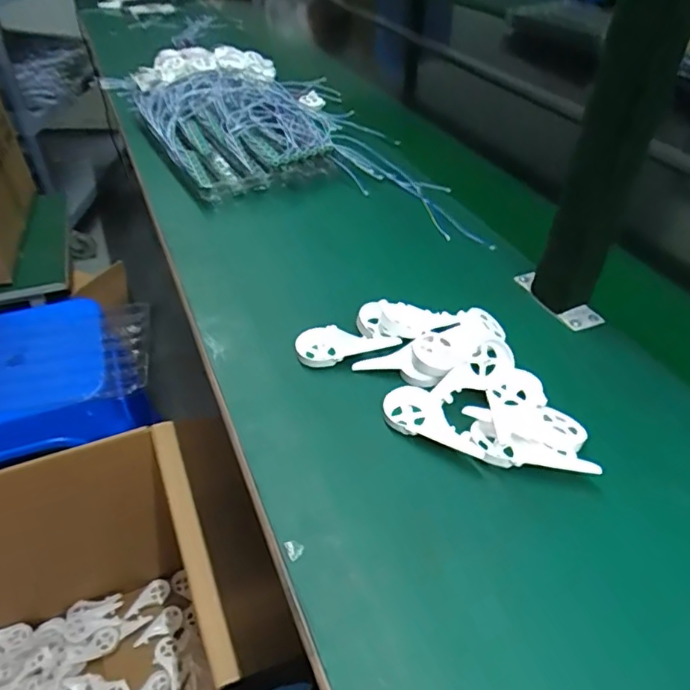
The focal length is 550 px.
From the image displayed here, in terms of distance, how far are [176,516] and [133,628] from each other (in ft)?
1.013

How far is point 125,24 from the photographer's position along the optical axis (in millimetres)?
1465

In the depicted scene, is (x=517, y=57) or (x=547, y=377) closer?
(x=547, y=377)

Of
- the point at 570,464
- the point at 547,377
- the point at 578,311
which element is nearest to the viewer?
the point at 570,464

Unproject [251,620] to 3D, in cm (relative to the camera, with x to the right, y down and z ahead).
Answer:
(-11.1, 32.6, 65.3)

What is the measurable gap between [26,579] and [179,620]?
280 mm

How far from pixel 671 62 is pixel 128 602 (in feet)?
3.777

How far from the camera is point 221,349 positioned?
528 millimetres

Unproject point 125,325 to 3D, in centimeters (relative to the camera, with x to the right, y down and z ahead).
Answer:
(-38.9, -3.4, 97.9)

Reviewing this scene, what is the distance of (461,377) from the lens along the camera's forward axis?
47.0cm

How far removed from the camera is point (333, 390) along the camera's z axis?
499 millimetres

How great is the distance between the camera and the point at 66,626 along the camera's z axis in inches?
39.43

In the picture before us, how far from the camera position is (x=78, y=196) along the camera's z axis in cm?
196.7

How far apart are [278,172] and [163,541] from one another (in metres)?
0.722

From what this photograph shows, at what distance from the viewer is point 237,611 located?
65.7 centimetres

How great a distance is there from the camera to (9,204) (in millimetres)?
995

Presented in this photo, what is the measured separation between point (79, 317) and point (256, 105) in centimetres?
48.3

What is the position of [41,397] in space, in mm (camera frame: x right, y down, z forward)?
(-476, 82, 864)

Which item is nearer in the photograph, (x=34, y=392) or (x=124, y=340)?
(x=34, y=392)

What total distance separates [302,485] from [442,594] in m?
0.128

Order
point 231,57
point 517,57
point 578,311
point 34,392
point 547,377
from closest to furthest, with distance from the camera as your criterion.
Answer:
point 547,377 < point 578,311 < point 34,392 < point 231,57 < point 517,57

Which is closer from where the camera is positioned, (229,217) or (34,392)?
(229,217)

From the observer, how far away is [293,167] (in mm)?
772
